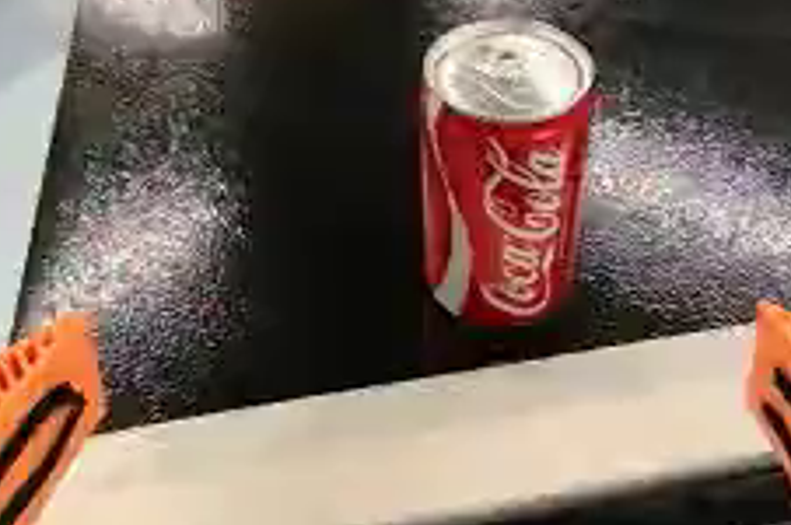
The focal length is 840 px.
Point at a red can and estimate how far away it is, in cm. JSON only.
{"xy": [512, 187], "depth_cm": 26.6}
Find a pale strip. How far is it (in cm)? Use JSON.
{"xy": [635, 414], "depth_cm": 28.6}
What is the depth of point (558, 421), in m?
0.28
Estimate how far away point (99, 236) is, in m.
0.35
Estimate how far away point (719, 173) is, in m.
0.38
